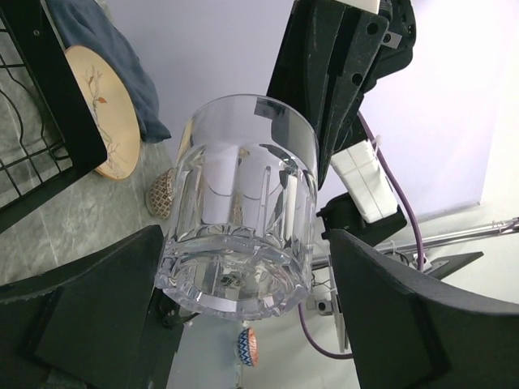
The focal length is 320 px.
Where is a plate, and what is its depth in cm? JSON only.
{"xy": [105, 93], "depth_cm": 53.3}
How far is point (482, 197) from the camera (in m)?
0.929
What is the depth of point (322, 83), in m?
0.204
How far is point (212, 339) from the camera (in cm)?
81.5
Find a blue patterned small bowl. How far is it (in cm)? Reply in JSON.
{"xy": [247, 348], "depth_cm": 94.5}
